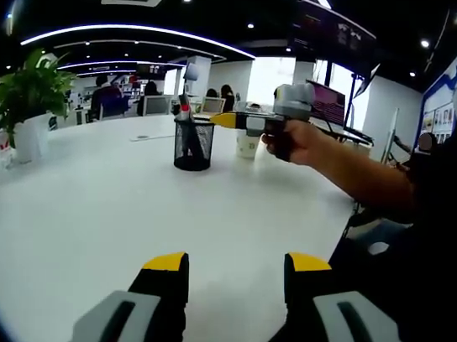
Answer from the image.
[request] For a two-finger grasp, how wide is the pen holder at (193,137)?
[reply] 0.076 m
